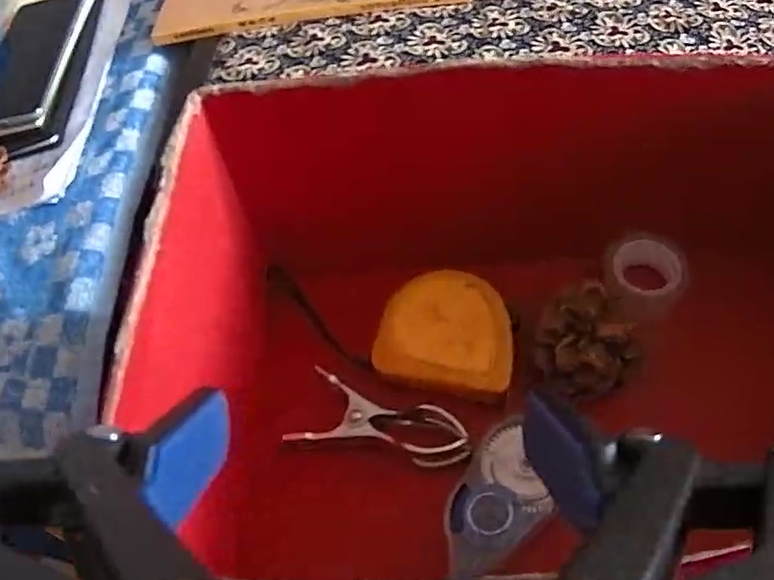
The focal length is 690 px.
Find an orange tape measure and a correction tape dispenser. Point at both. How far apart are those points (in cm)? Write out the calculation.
Orange tape measure: pixel (441, 332), depth ~ 30.0 cm
Correction tape dispenser: pixel (498, 496), depth ~ 26.3 cm
Offset across the image ~ 6.7 cm
Depth offset = 30.0 - 26.3 = 3.7 cm
Distance = sqrt(offset across the image**2 + depth offset**2) = sqrt(6.7**2 + 3.7**2) = 7.7 cm
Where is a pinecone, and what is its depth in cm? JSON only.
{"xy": [584, 340], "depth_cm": 27.5}
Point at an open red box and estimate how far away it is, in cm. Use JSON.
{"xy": [460, 156], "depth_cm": 28.8}
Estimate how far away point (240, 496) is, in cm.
27.8
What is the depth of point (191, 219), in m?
0.249
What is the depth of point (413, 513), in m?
0.270
